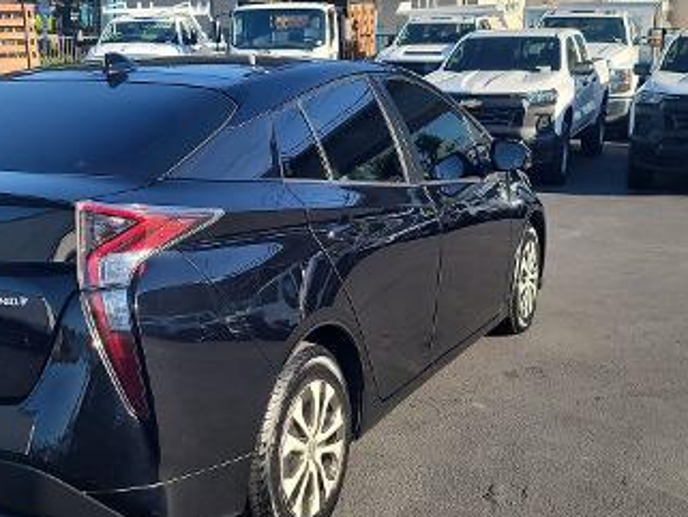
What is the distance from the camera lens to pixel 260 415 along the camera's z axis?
10.8 feet

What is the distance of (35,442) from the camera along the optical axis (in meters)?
2.89

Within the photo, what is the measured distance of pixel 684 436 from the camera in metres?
4.66

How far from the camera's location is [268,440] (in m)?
3.33

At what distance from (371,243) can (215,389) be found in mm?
1070

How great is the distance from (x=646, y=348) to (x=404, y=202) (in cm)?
238

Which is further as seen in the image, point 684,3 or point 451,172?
point 684,3

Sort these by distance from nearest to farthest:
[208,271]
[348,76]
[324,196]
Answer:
[208,271] < [324,196] < [348,76]

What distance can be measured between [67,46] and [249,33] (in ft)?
120

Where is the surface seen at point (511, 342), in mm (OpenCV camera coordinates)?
(969, 484, 6113)

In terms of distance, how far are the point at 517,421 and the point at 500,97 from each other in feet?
26.2

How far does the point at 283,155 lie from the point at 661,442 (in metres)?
2.16

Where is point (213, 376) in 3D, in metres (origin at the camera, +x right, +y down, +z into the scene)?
(-0.38, 0.35, 3.10)

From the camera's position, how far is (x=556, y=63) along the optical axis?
44.3 feet

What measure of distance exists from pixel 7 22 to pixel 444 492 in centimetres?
2177

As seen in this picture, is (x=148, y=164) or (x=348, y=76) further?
(x=348, y=76)

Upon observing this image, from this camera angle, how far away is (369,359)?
3.95 meters

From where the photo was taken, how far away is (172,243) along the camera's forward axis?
9.84ft

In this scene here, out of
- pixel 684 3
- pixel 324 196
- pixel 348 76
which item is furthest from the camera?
pixel 684 3

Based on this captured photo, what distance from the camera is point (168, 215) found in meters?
3.02

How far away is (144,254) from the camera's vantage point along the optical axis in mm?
2931

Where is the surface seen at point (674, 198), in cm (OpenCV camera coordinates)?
(368, -67, 1176)
